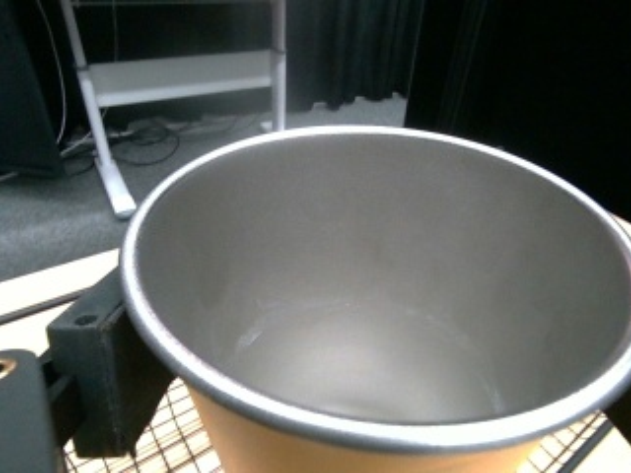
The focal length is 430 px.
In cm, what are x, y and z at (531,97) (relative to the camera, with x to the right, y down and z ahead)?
(63.5, -40.9, 124.3)

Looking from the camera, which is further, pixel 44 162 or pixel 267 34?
pixel 267 34

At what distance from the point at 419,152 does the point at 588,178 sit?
1.244 meters

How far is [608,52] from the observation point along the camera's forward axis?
1022 mm

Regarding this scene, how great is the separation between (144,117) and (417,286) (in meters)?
2.089

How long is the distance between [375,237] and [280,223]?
0.030 metres

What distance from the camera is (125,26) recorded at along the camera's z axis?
1.653m

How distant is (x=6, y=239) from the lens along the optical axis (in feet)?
4.305

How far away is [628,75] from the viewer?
0.992 meters

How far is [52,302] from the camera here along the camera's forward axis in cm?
31.3

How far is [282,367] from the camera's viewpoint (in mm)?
130

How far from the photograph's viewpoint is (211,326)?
99 millimetres

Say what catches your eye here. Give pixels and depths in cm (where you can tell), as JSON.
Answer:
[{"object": "basket mesh", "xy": [150, 426]}, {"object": "empty cup", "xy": [377, 316], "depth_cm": 13.5}]

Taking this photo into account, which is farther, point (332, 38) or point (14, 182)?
point (332, 38)

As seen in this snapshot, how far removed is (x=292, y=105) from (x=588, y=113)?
4.878 feet

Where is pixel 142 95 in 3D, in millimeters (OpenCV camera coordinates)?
(-639, -522, 1590)

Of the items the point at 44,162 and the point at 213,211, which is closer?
the point at 213,211

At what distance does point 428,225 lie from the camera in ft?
0.385
